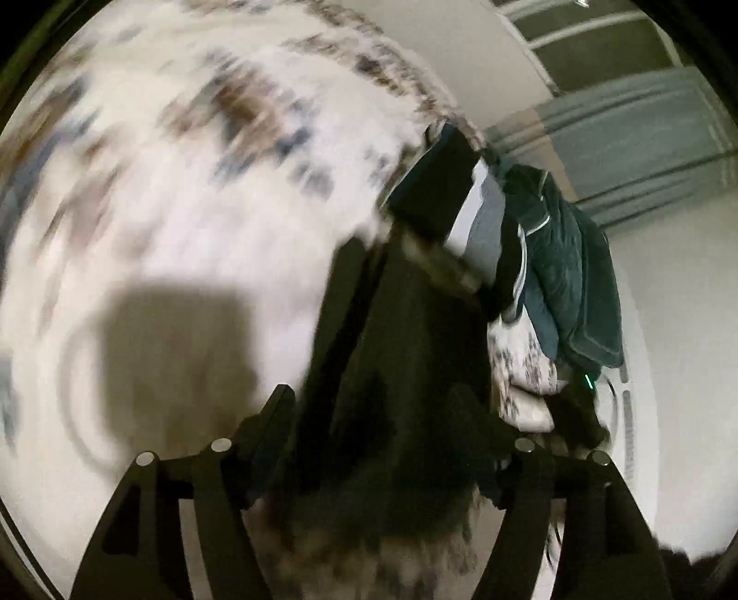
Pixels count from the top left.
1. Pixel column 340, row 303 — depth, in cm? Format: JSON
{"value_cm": 22.3}
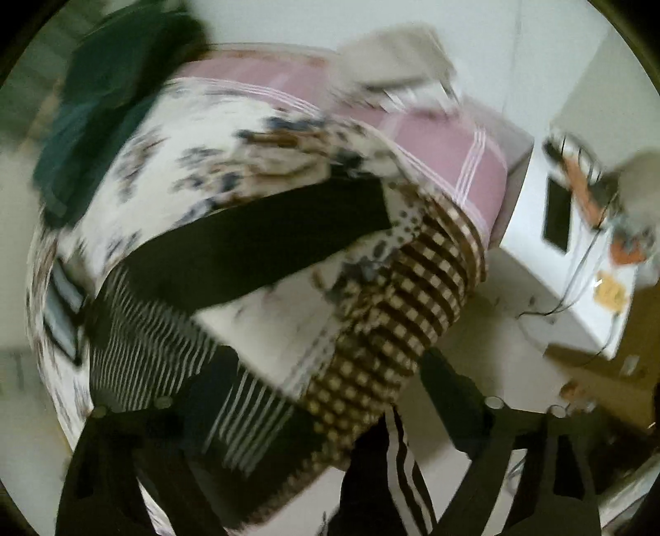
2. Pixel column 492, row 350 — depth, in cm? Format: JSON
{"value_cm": 75.2}
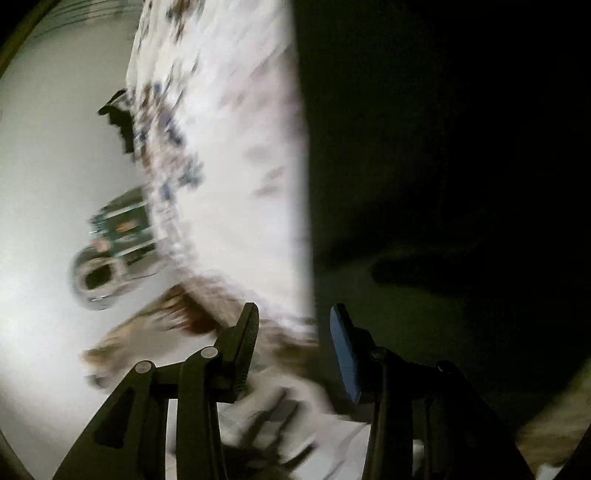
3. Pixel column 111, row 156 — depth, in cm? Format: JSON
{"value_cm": 102.5}
